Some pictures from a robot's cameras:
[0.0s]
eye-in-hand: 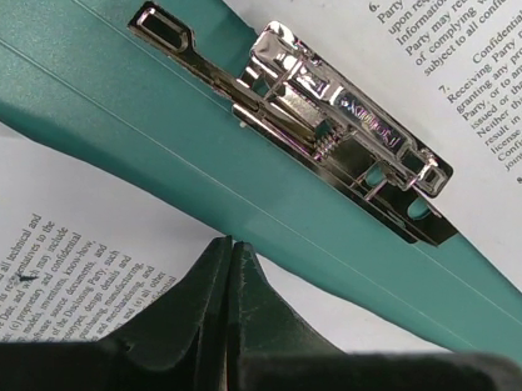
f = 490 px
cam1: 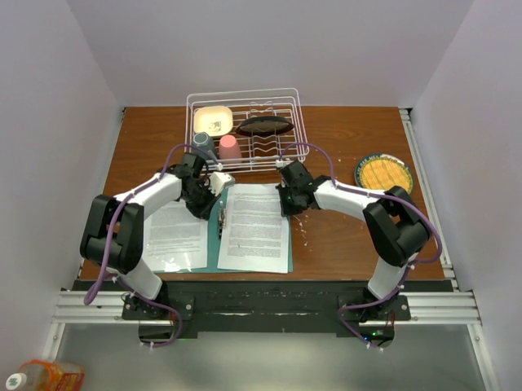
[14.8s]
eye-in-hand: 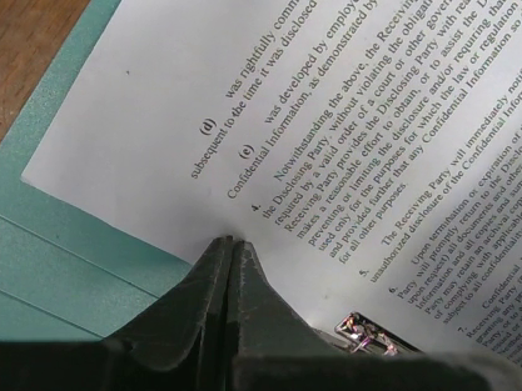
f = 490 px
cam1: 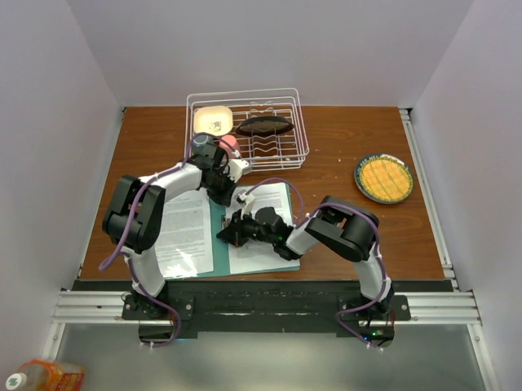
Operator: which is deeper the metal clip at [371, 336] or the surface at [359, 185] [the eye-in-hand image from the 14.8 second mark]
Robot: metal clip at [371, 336]
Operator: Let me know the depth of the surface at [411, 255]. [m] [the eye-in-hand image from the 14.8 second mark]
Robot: 0.155
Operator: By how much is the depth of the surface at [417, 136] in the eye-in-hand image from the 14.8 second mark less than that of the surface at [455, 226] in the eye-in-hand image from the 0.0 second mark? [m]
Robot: 0.040
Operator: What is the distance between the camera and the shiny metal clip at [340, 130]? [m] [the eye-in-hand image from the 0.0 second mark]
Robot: 0.145
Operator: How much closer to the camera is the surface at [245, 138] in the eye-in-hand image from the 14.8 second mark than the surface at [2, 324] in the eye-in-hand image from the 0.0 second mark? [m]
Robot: 0.037
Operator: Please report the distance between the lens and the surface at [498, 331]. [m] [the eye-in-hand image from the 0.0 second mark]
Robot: 0.216
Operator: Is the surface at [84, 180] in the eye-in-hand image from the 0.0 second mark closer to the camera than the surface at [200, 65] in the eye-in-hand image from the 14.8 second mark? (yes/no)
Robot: no
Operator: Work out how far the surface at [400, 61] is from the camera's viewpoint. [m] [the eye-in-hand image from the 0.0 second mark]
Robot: 0.149
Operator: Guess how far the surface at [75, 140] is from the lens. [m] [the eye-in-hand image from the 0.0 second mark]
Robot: 0.145
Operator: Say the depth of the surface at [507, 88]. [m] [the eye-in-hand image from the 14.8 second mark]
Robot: 0.137
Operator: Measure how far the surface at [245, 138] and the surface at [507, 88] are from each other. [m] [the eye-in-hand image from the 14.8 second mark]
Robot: 0.076
